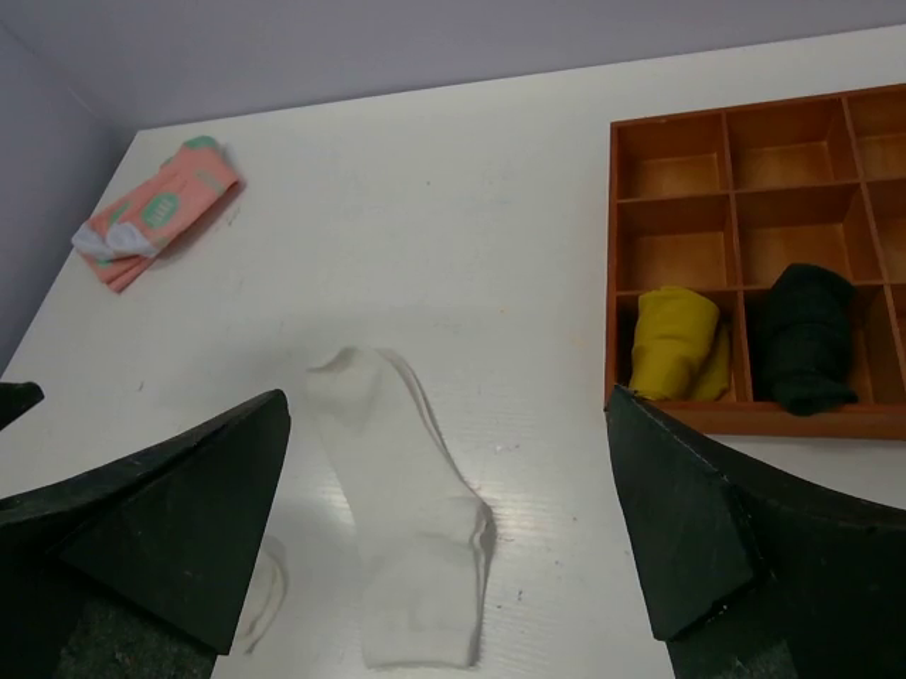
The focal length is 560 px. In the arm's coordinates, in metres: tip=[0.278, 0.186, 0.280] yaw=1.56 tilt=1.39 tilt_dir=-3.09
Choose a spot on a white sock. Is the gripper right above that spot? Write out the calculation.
White sock: at (419, 517)
Spot straight below the gripper: (586, 548)
Gap right in the picture ≈ -0.120 m
Gap up in the picture ≈ 0.027 m
Picture right, in the arm's axes = (cos(yaw), sin(yaw)) = (cos(1.56), sin(1.56)) = (0.011, 1.000)
Picture up, in the arm's axes = (-sin(yaw), cos(yaw)) = (-1.000, 0.011)
Move = gap right * picture right + gap up * picture up = -0.120 * (0.011, 1.000) + 0.027 * (-1.000, 0.011) = (-0.028, -0.120) m
Goal = tip + move = (0.278, 0.186) + (-0.028, -0.120) = (0.250, 0.066) m
Distance to move = sqrt((-0.028)^2 + (-0.120)^2) = 0.123 m
Lined up (within 0.02 m)? 0.123 >= 0.02, so no
